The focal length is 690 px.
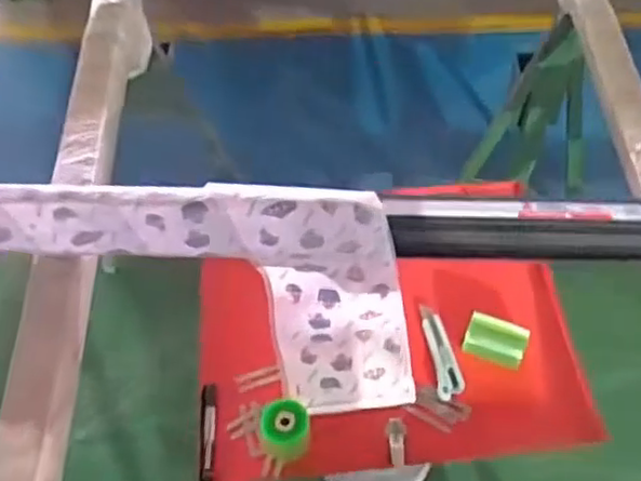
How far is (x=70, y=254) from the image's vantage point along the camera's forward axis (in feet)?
2.756

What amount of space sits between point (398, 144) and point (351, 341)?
108.8cm

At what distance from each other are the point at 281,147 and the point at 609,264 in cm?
96.0

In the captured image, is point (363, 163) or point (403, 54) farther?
point (403, 54)

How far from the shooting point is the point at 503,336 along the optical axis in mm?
1002

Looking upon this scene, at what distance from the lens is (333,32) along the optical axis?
2758 millimetres

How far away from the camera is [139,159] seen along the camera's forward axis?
4.902 ft

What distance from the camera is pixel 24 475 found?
0.726 metres

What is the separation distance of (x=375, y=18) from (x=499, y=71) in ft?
1.779

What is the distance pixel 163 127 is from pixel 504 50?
4.621 feet

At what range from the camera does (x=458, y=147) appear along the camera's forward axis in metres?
1.850

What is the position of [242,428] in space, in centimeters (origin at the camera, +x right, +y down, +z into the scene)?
(-11.1, 26.9, 98.9)

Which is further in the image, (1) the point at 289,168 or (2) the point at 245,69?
(2) the point at 245,69

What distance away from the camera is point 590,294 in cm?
159.7

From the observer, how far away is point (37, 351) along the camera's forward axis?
2.596 ft

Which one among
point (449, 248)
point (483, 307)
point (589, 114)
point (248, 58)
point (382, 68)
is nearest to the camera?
point (449, 248)

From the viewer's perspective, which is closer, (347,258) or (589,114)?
(347,258)

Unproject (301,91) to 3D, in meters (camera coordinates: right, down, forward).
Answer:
(-0.072, -0.553, 2.564)

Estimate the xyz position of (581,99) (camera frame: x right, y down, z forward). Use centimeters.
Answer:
(59.1, -31.9, 155.3)

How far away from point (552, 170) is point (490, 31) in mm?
924

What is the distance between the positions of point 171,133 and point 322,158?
0.540m

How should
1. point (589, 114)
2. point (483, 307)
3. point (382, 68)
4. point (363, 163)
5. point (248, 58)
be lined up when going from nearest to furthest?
point (483, 307) → point (589, 114) → point (363, 163) → point (382, 68) → point (248, 58)

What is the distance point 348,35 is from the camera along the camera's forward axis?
8.928 ft
